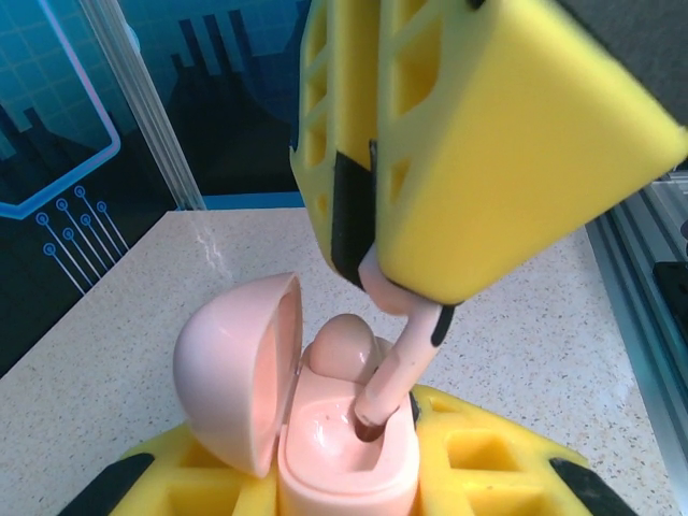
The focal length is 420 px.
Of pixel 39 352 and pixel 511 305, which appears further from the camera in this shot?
pixel 39 352

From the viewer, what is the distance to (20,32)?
545 millimetres

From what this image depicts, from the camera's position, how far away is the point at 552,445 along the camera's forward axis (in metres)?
0.063

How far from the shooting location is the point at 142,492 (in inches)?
2.10

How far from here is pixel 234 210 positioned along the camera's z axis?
2.487ft

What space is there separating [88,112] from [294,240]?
14.78 inches

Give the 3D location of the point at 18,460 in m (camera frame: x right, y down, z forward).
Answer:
(-0.328, 0.205, 0.418)

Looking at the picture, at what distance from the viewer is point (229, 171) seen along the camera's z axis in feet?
2.615

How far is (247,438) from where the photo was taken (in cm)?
5.2

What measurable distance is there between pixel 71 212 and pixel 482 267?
0.704m

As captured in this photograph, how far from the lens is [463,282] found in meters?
0.060

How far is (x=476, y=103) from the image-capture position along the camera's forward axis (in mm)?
46

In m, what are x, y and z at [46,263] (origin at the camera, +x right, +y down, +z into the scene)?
(-0.416, 0.009, 0.580)

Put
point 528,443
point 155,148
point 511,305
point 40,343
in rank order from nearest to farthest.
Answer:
1. point 528,443
2. point 511,305
3. point 40,343
4. point 155,148

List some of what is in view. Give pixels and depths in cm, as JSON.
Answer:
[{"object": "pale pink stemmed earbud", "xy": [400, 361], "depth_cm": 6.5}]

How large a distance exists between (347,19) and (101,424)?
1.615 ft

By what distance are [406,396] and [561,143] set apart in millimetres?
45

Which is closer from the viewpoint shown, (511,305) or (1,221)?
(511,305)
